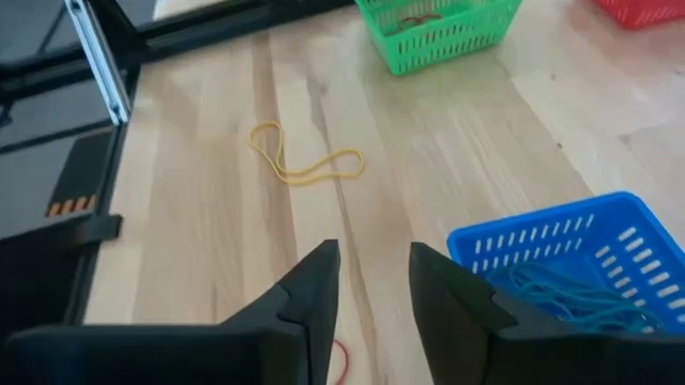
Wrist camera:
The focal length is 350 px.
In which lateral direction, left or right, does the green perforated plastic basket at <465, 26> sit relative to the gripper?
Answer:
right
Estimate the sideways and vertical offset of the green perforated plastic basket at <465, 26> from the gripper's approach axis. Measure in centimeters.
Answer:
right: 10.7 cm, then up: 9.0 cm
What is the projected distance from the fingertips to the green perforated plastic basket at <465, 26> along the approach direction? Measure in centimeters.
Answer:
~27.6 cm
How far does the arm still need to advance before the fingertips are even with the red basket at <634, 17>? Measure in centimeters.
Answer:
~28.2 cm
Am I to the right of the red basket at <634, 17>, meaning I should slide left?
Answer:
no
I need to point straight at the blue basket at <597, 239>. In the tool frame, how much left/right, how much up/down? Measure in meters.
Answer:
right: 0.154 m, then down: 0.050 m
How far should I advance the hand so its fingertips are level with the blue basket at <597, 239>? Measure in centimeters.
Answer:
~10.3 cm
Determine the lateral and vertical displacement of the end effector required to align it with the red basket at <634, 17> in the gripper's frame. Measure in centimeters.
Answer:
right: 27.4 cm, then up: 9.9 cm
